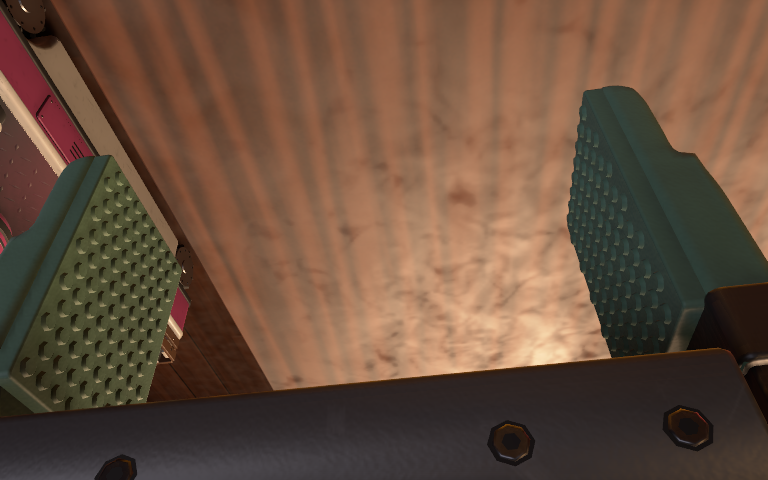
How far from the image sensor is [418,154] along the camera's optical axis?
15.27 inches

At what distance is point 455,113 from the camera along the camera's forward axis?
365 millimetres

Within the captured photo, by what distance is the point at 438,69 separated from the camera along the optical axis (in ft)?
1.123

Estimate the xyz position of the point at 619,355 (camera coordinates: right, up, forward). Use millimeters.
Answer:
(43, -21, 107)

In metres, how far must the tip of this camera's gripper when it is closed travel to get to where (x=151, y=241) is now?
0.048

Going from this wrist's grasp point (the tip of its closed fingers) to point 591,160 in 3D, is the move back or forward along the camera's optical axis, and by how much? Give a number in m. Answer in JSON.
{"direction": "back", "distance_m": 0.021}

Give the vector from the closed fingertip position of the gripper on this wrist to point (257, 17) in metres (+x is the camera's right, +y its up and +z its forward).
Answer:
(-0.062, 0.109, 0.186)

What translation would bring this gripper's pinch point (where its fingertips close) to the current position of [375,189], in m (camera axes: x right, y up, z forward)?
(0.000, 0.024, 0.279)

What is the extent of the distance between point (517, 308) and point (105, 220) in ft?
1.445

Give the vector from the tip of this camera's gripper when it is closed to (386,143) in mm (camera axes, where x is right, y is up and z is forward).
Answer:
(8, 52, 250)

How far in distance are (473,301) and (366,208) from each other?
0.475ft

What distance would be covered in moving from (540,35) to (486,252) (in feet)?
0.596

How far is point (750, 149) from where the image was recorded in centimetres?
39.1

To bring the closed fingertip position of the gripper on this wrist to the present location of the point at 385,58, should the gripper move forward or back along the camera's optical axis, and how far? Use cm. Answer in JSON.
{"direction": "forward", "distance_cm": 20.5}

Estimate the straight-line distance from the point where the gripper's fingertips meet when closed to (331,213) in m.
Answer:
0.297

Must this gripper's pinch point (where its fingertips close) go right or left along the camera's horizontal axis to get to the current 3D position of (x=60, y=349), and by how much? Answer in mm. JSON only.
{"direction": "left", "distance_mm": 48}

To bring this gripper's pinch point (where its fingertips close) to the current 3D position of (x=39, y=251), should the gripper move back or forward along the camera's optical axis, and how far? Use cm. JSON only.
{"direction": "back", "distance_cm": 2.9}

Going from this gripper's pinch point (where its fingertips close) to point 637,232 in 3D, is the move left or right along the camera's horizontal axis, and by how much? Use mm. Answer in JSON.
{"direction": "right", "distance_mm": 45}

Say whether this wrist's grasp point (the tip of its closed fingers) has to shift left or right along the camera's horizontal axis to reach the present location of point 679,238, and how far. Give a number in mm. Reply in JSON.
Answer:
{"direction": "right", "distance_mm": 49}

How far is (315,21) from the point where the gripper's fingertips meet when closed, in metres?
0.219
